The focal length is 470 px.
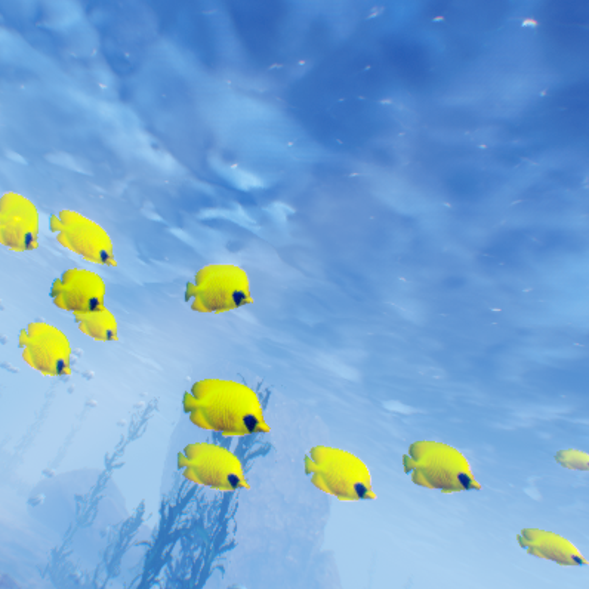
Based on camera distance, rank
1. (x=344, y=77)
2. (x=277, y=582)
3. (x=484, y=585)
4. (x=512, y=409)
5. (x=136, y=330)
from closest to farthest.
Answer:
(x=344, y=77) < (x=512, y=409) < (x=277, y=582) < (x=136, y=330) < (x=484, y=585)

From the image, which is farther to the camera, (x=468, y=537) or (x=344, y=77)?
(x=468, y=537)

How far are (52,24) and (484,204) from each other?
36.7 feet

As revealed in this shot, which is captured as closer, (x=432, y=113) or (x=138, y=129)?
(x=432, y=113)

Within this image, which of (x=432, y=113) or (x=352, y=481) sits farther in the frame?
(x=432, y=113)

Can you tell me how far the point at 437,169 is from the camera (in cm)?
1104

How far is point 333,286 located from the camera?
16.6 meters

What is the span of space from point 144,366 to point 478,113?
34921 millimetres

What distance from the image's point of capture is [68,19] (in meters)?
11.1

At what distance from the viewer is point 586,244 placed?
1135cm

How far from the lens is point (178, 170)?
14432 mm

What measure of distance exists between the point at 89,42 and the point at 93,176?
5.91 m

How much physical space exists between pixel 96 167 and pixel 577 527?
99.6 ft

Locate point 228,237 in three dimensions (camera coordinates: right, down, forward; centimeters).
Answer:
(-241, -197, 1654)

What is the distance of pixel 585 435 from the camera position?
1860 centimetres

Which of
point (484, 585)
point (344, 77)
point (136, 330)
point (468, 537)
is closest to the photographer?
point (344, 77)

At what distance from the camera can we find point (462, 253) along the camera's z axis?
13.0 metres

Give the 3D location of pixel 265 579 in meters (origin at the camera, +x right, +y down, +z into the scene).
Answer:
(-1.66, 15.43, 24.78)

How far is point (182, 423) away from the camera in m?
30.9

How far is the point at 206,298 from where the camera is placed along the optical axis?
3938mm

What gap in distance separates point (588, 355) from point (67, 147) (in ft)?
56.9

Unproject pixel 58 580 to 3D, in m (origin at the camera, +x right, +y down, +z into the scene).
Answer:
(-8.29, 10.06, 15.00)

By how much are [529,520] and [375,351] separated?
19118 mm
